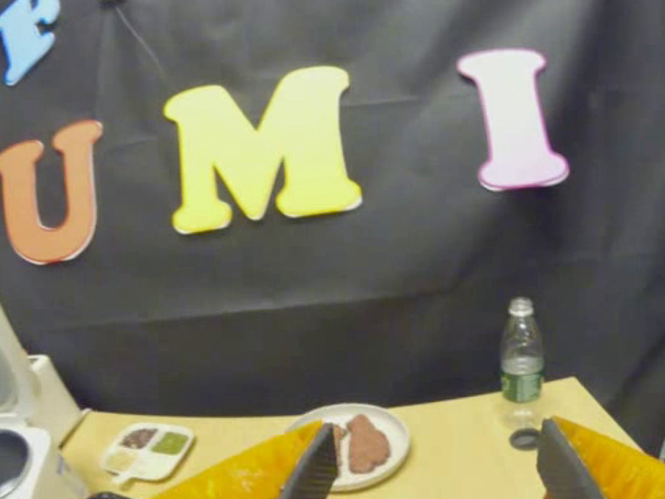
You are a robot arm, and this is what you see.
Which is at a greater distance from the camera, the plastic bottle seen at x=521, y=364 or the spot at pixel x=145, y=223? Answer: The spot at pixel x=145, y=223.
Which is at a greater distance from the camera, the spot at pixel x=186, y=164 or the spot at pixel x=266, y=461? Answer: The spot at pixel x=186, y=164.
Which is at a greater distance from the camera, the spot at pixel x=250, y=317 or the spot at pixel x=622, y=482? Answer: The spot at pixel x=250, y=317.
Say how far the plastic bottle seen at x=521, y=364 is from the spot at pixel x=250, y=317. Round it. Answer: ~48 centimeters.
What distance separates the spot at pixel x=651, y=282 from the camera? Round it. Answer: ~70 centimeters.
